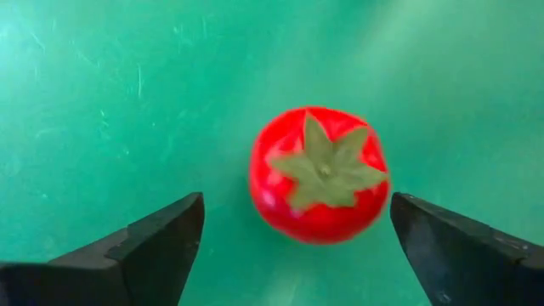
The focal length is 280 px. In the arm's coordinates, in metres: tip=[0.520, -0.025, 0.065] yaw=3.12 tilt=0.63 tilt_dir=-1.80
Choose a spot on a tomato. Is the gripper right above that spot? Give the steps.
Tomato: pixel (319, 173)
Spot straight below the gripper: (296, 204)
Error right in the image: about 0.009 m
Error up in the image: about 0.013 m
Image right, in the arm's axes = (cos(yaw), sin(yaw)) = (cos(3.12), sin(3.12)) = (-1.000, 0.022)
Image up, in the arm's axes = (-sin(yaw), cos(yaw)) = (-0.022, -1.000)
Move = error right * image right + error up * image up = 0.009 * (-1.000, 0.022) + 0.013 * (-0.022, -1.000) = (-0.009, -0.013) m
Goal = tip + move = (0.520, -0.025) + (-0.009, -0.013) = (0.511, -0.038) m
Length of the move = sqrt((-0.009)^2 + (-0.013)^2) = 0.016 m
Lined up (within 0.02 m)? 0.016 < 0.02, so yes
